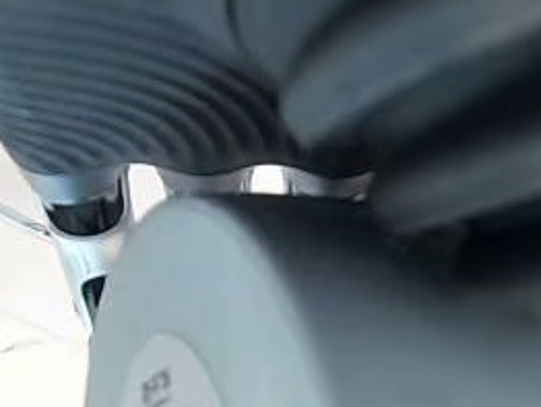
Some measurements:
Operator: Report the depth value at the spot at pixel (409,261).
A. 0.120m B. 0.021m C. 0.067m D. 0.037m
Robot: C
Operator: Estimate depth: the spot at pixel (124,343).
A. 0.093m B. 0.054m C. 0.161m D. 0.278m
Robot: A
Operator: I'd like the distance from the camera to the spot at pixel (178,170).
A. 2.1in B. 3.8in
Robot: B
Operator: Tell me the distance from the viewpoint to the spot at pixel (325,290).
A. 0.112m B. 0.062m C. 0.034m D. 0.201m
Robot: B
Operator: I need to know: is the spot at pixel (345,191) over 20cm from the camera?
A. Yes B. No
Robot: B
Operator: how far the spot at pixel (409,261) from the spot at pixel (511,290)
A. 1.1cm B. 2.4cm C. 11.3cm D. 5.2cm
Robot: A
